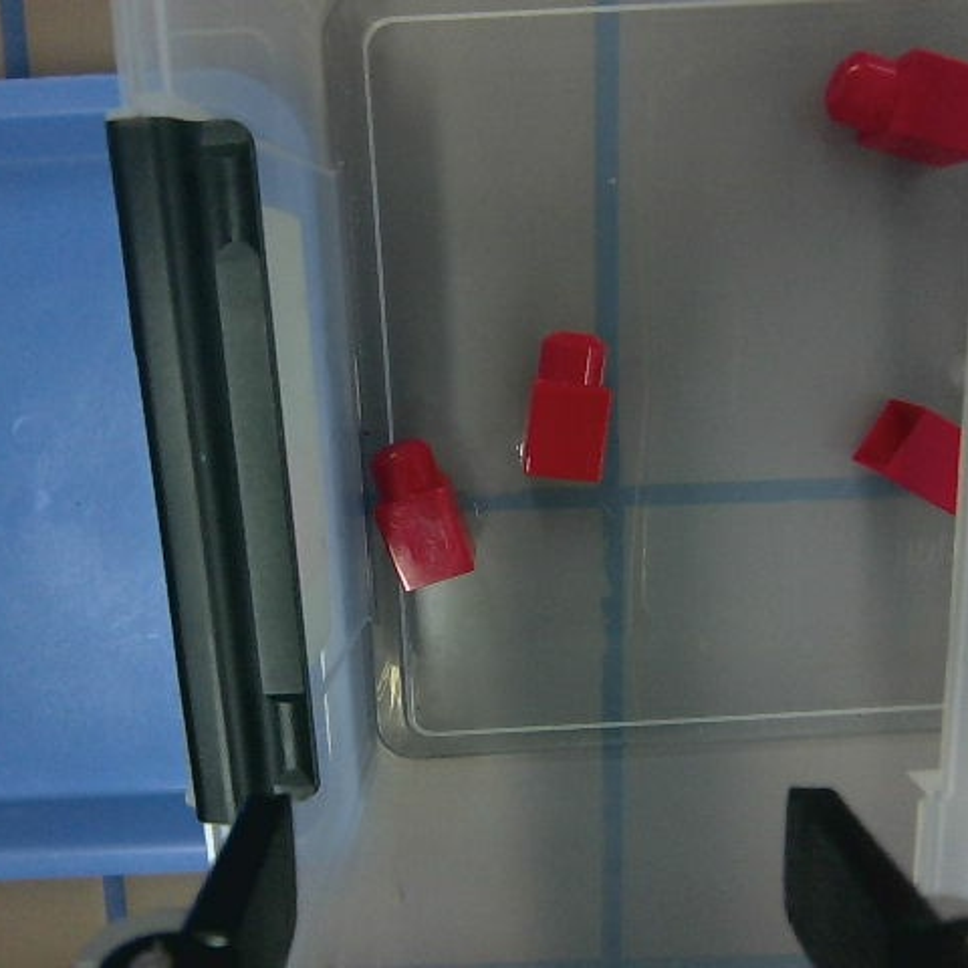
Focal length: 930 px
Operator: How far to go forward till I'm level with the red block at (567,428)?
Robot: 0.208 m
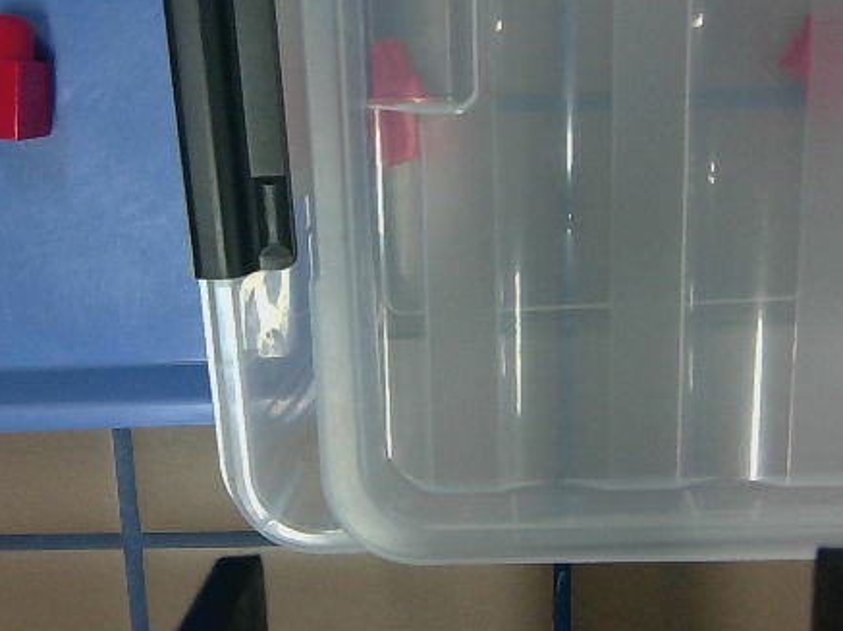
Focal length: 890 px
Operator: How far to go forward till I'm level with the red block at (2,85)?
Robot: 0.264 m
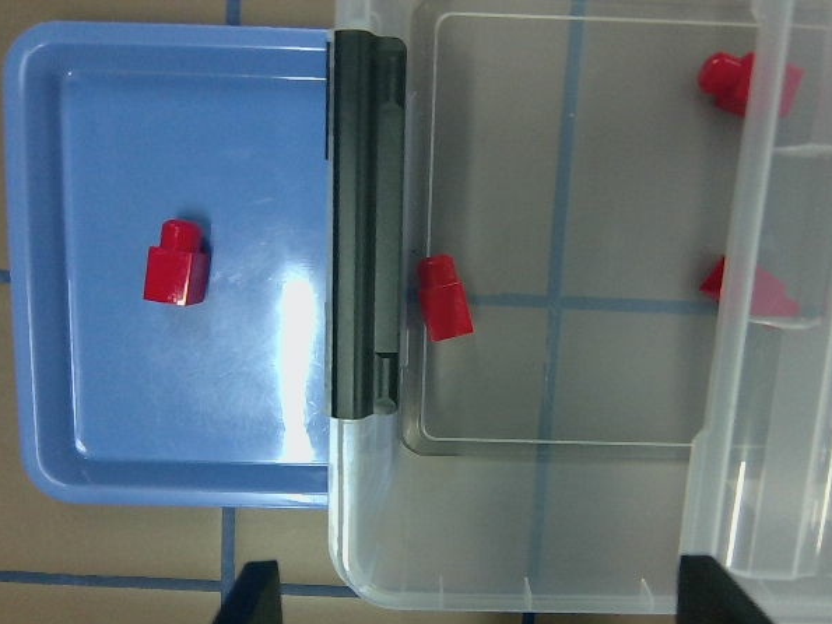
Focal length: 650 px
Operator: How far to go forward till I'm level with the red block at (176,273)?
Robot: 0.287 m
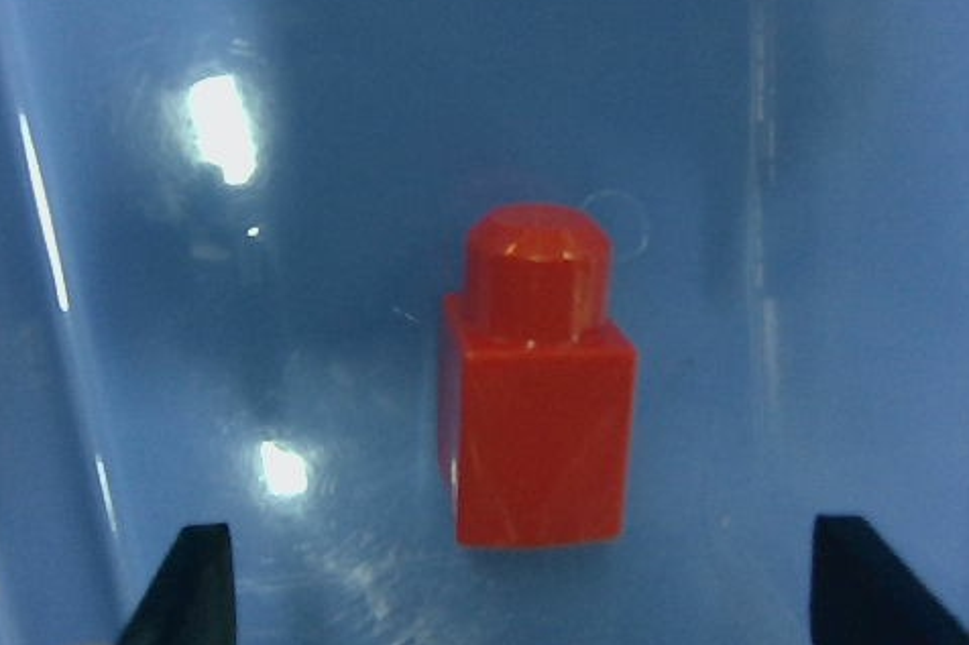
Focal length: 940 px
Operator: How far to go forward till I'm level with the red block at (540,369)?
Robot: 0.005 m
